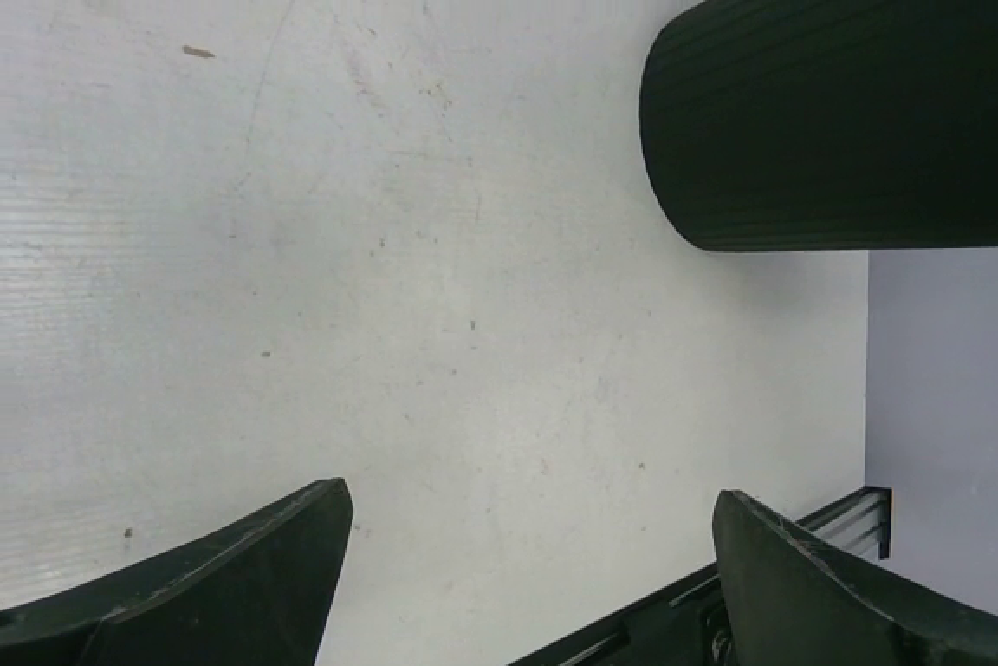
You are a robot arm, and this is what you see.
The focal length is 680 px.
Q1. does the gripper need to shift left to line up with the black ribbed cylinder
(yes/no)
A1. No.

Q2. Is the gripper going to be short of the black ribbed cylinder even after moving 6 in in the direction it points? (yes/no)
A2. Yes.

